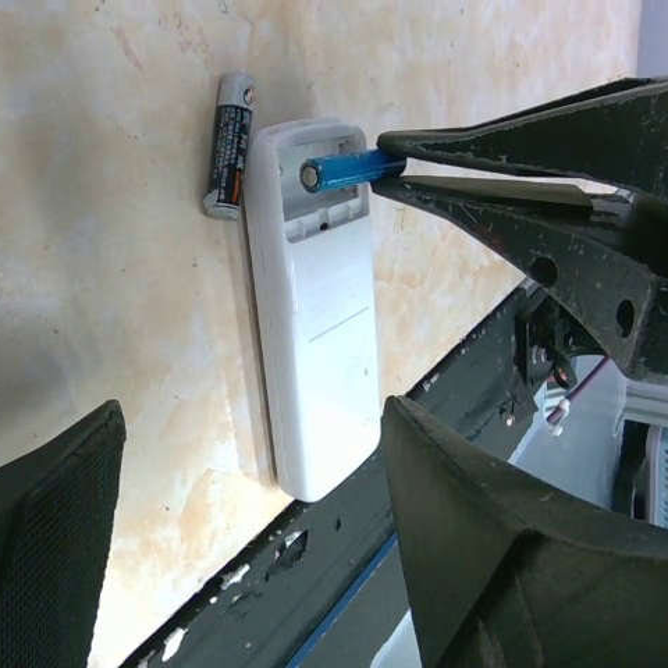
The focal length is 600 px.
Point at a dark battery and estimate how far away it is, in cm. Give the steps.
Position in the image: (237, 84)
Endpoints: (220, 219), (238, 72)
Span in pixels = sqrt((238 - 220)**2 + (219 - 72)**2) = 148 px
True span ~ 4.2 cm
Distance = focal length * true span / span in pixels = 600 * 4.2 / 148 = 17.0 cm
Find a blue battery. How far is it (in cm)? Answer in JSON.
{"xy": [331, 173], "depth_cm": 18.2}
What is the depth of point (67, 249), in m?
0.149
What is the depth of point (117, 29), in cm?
15.0
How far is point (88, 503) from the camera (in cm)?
11.3
